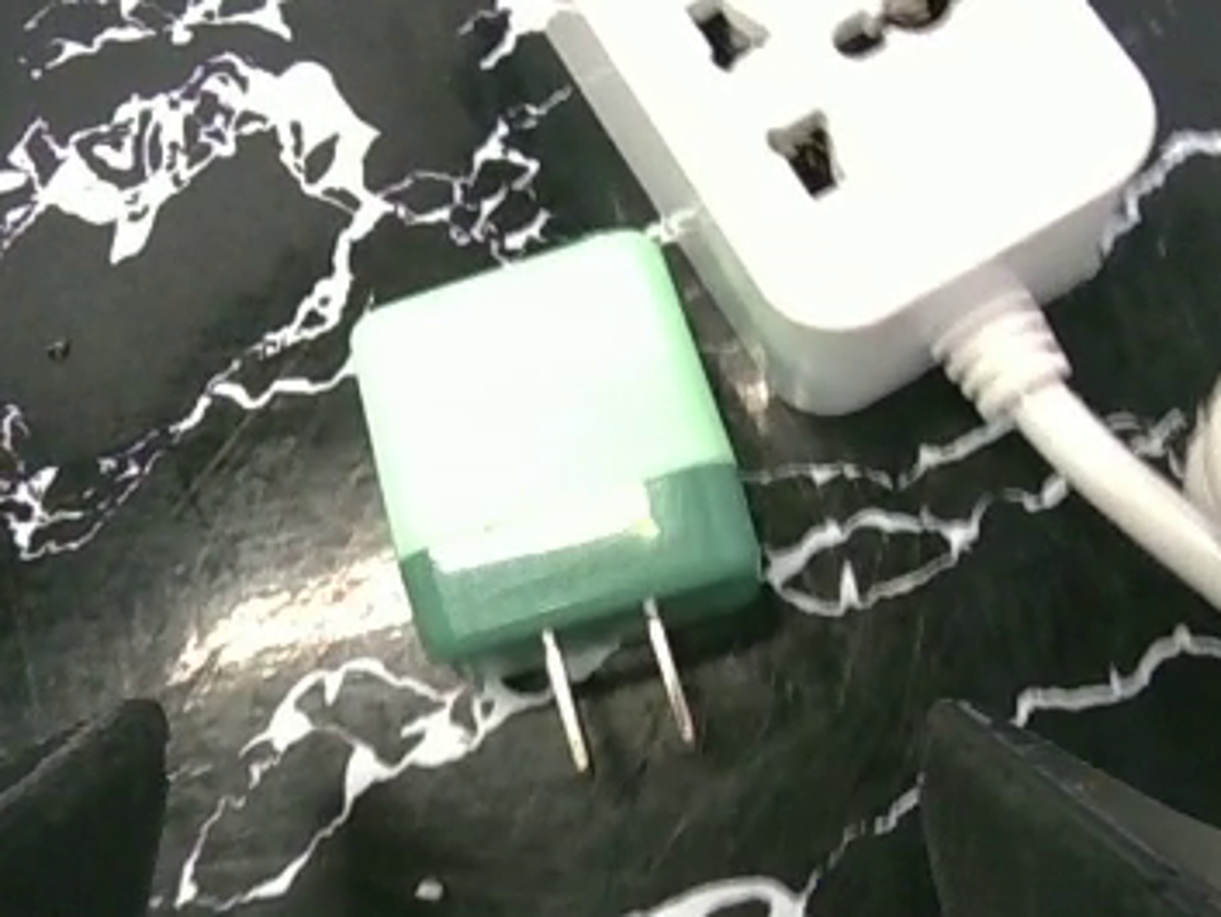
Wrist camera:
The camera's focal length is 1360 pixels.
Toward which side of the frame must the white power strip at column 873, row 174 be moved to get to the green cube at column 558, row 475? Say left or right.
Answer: left
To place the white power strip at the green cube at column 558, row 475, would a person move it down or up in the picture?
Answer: down
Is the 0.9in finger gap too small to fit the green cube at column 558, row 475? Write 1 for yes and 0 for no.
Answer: 1
